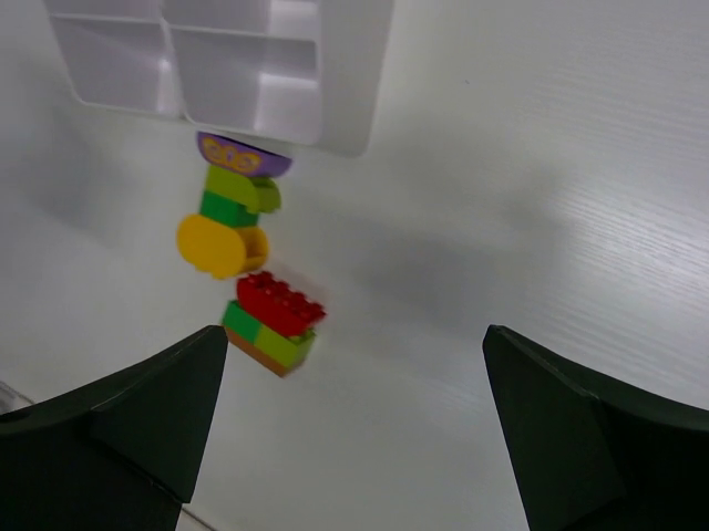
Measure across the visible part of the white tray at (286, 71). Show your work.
Actual size ≈ 20.6 cm
Edges: (70, 77), (379, 77)
Size in the image = 379 − 70 = 309 px
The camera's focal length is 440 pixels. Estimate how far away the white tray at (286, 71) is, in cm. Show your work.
Depth = focal length × actual size ÷ size in the image = 440 × 20.6 ÷ 309 = 29.3 cm
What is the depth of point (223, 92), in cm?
28.5
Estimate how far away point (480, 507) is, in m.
0.30
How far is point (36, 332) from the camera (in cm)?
45.3
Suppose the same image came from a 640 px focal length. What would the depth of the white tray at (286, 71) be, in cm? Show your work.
Depth = focal length × actual size ÷ size in the image = 640 × 20.6 ÷ 309 = 42.7 cm
